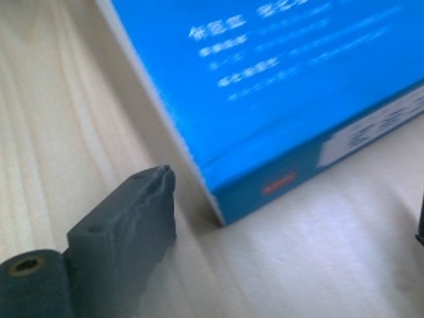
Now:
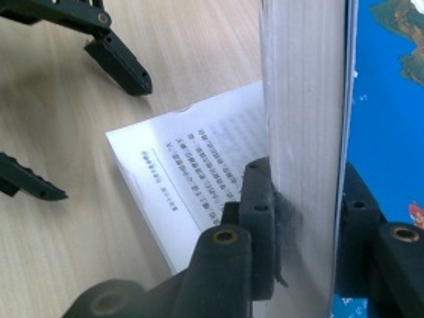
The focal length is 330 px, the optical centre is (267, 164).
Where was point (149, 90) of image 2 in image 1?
out of view
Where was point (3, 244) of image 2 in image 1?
out of view
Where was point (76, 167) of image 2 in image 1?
[31, 4]
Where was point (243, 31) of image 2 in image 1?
out of view
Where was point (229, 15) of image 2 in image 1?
out of view
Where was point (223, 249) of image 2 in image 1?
on the gripper
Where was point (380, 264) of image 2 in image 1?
on the gripper
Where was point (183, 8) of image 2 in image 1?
out of view
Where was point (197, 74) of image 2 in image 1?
out of view
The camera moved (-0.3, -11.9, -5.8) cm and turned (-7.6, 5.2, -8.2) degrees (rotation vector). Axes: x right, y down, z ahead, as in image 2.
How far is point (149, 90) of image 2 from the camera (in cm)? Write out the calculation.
In image 1: out of view, so can't triangulate
Depth by eye: about 20.8 cm
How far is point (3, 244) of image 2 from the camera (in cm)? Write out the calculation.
In image 1: out of view, so can't triangulate
Depth by eye: about 17.7 cm
